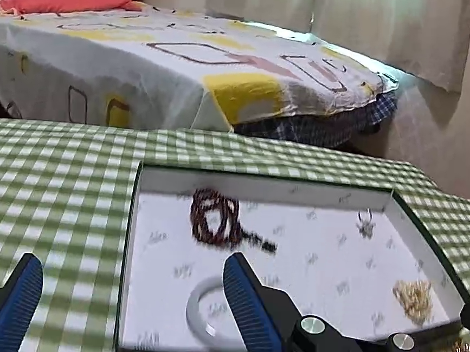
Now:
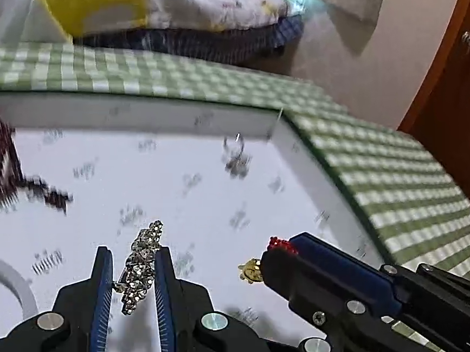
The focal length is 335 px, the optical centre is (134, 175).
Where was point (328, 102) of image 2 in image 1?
[422, 179]
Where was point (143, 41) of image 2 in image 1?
[278, 128]
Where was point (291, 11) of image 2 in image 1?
[386, 88]
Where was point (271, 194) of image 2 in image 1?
[387, 249]
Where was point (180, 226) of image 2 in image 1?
[340, 267]
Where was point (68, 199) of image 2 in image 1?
[275, 247]
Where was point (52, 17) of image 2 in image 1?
[219, 109]
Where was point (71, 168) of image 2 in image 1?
[271, 227]
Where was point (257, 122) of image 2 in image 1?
[377, 199]
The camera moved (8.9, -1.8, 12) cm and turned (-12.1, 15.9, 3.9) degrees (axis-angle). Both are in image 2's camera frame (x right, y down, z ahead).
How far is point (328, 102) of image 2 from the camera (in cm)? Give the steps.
Match in image 1: (422, 179)
Lens distortion: too large to triangulate
Depth by eye ≈ 49.3 cm
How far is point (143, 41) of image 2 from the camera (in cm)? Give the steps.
Match in image 1: (278, 128)
Lens distortion: too large to triangulate
Depth by eye ≈ 56.0 cm
